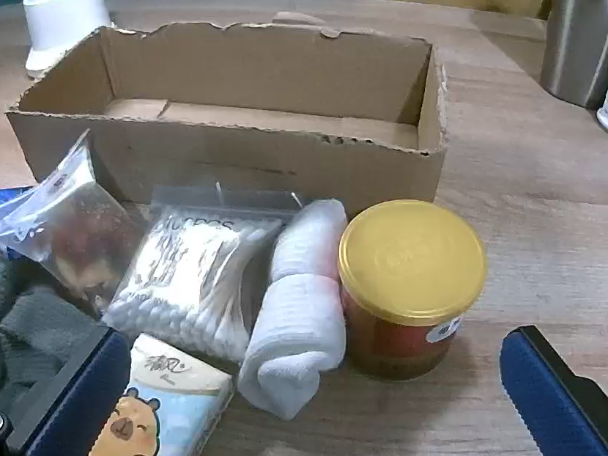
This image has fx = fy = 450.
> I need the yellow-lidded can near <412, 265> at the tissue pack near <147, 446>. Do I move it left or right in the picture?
left
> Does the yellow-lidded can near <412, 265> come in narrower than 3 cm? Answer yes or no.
No
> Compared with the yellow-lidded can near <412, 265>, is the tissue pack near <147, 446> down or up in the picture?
down
